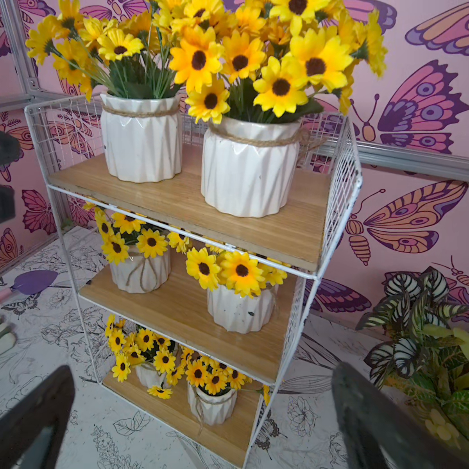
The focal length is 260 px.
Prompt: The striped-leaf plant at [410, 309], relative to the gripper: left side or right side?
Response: right

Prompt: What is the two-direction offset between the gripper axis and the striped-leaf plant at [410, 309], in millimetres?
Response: right 295 mm and down 175 mm

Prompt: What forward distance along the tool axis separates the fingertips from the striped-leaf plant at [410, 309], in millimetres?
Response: about 229 mm

